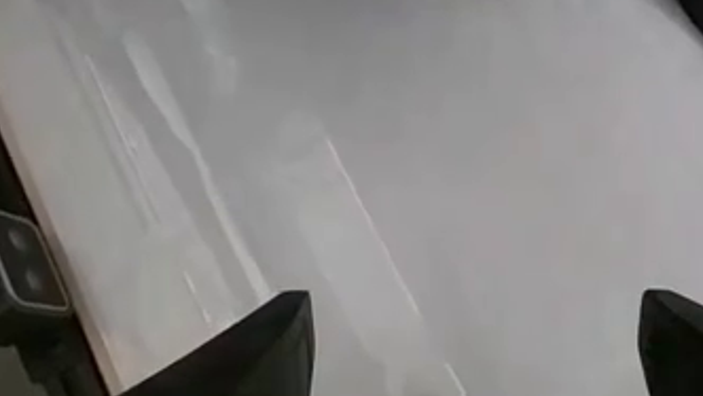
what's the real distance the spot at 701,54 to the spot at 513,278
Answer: It's about 15.9 centimetres.
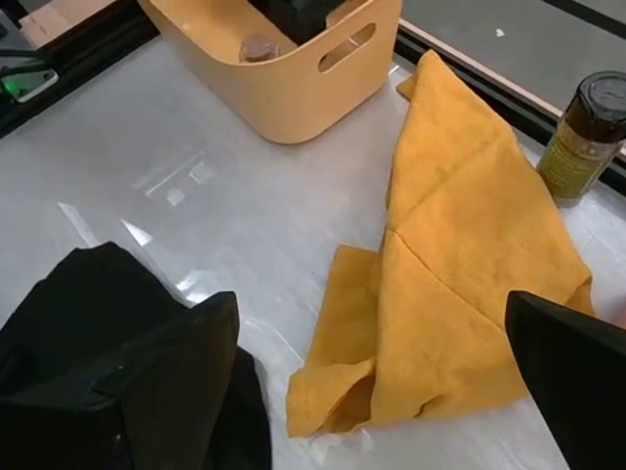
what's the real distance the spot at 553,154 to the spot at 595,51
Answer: It's about 146.8 centimetres.
